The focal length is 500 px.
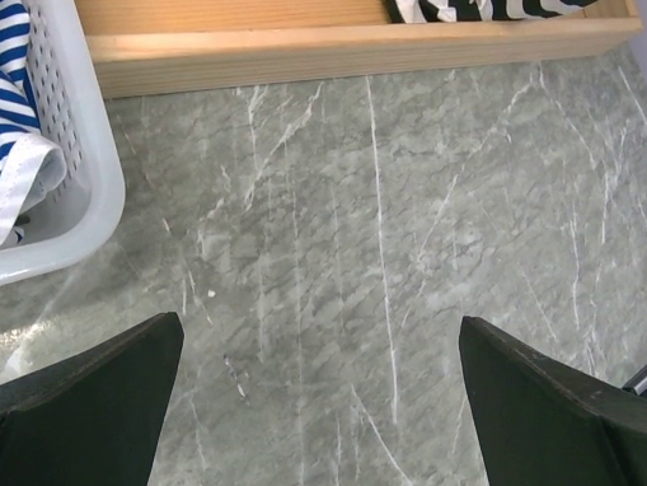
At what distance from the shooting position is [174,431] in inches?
12.62

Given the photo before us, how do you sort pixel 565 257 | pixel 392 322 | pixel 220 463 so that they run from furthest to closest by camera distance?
1. pixel 565 257
2. pixel 392 322
3. pixel 220 463

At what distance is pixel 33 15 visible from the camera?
0.26 m

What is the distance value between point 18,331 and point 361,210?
0.830ft

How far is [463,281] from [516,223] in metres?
0.09

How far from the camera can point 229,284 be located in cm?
35.3

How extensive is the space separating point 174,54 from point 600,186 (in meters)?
0.45

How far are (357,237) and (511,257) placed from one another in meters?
0.16

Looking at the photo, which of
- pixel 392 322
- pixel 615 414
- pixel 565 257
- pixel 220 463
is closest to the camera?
pixel 615 414

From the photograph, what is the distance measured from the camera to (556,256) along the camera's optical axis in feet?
1.60

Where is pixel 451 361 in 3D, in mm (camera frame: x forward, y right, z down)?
(414, 109, 101)

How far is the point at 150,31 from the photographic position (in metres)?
0.36

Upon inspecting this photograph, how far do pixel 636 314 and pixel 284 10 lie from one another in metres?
0.47

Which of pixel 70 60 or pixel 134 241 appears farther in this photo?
pixel 134 241

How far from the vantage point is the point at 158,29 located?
0.36 metres

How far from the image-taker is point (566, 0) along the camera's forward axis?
0.39 metres

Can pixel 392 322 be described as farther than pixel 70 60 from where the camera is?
Yes

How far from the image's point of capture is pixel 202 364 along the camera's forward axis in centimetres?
33.6

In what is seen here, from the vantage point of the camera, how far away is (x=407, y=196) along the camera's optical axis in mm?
429

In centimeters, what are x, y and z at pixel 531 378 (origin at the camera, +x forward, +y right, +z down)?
(9.2, 4.0, 2.6)

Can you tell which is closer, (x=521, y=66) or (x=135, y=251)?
(x=135, y=251)

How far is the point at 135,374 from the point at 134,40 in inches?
10.02

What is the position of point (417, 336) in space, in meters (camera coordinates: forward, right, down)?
(0.406, 0.078, 0.077)
